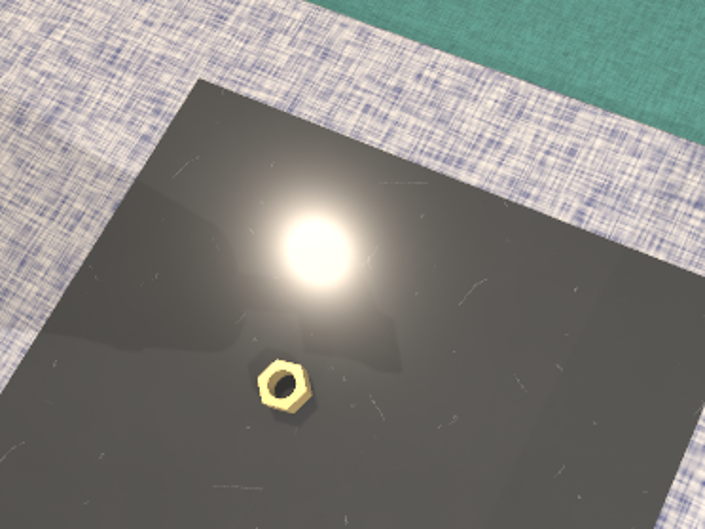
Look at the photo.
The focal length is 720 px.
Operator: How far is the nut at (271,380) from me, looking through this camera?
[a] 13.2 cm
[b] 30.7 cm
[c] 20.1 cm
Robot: b
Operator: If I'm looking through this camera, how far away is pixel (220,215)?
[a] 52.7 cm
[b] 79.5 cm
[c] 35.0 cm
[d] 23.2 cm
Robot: c
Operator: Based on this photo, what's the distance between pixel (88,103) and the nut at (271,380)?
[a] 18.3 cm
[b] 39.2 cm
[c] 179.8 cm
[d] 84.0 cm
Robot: a
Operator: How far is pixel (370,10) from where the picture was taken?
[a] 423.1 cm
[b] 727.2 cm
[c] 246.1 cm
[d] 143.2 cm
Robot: d
